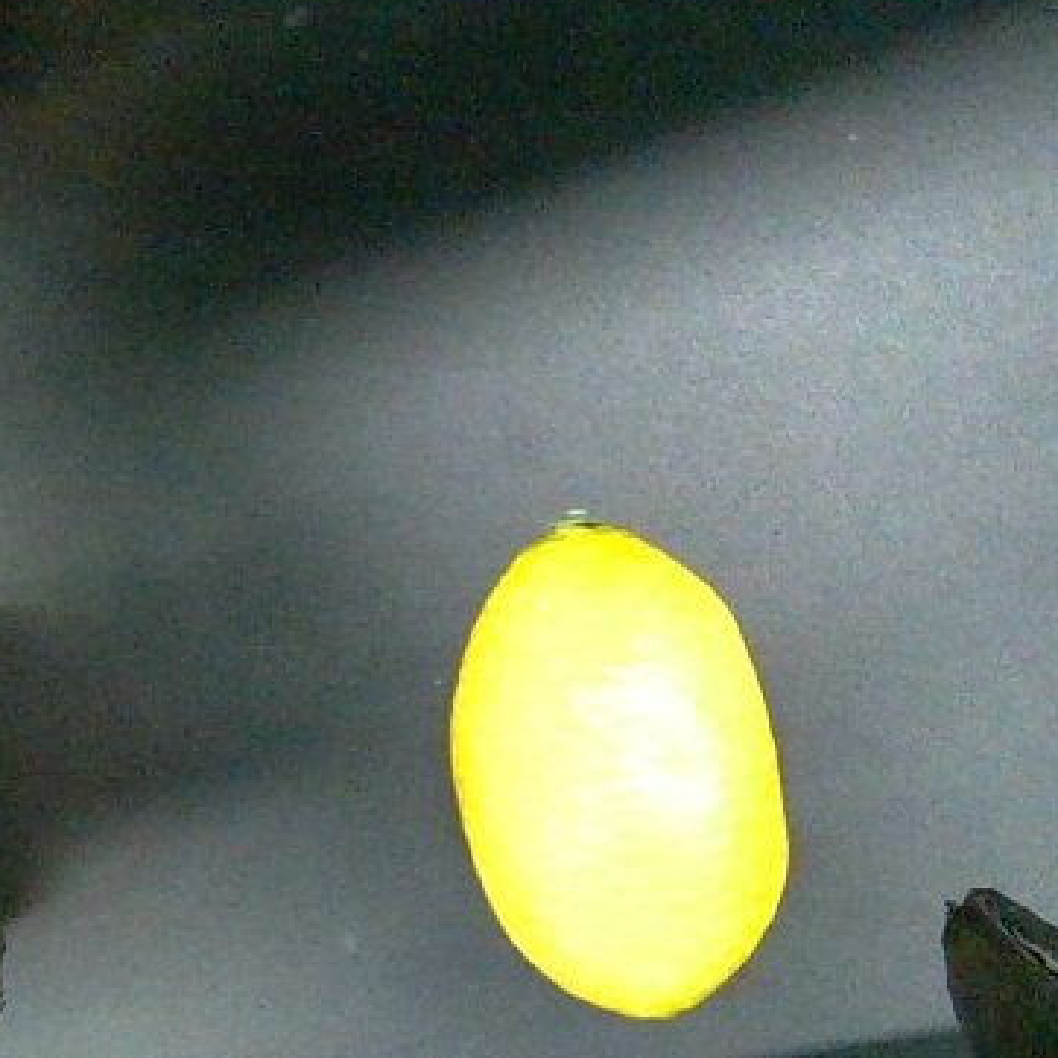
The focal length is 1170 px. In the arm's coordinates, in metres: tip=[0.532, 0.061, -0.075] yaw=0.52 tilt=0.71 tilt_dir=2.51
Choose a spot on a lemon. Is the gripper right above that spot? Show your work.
Lemon: at (623, 767)
Going straight down, the gripper lands at: (592, 879)
Error right in the picture: about 0.005 m
Error up in the picture: about 0.017 m
Picture right, in the arm's axes = (cos(yaw), sin(yaw)) = (cos(0.52), sin(0.52)) = (0.868, 0.497)
Picture up, in the arm's axes = (-sin(yaw), cos(yaw)) = (-0.497, 0.868)
Move = error right * picture right + error up * picture up = 0.005 * (0.868, 0.497) + 0.017 * (-0.497, 0.868) = (-0.004, 0.017) m
Goal = tip + move = (0.532, 0.061) + (-0.004, 0.017) = (0.528, 0.078) m
Distance to move = sqrt((-0.004)^2 + 0.017^2) = 0.017 m
Lined up (within 0.02 m)? 0.017 < 0.02, so yes
